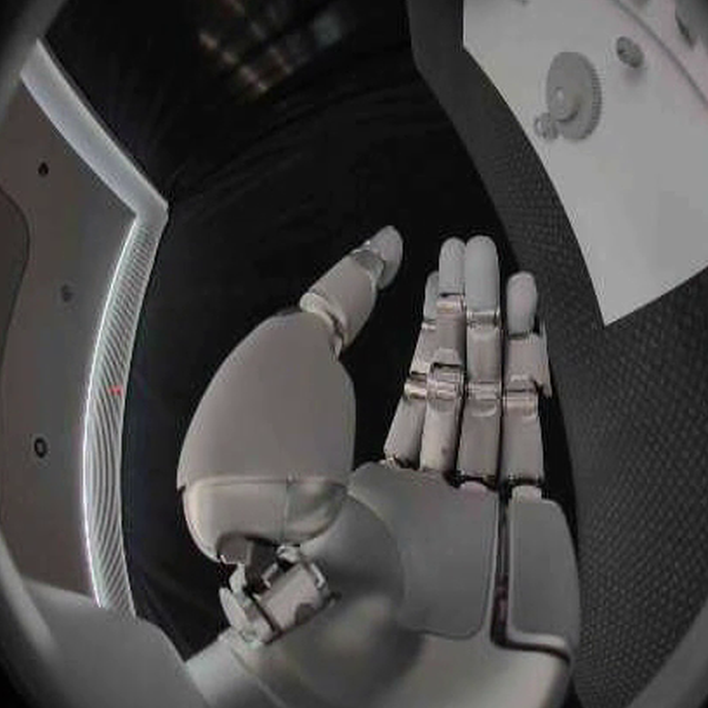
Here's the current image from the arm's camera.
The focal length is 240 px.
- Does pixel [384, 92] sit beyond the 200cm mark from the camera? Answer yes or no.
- No
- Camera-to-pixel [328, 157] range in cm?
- 100.9cm
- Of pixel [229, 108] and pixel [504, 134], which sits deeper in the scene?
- Pixel [229, 108]
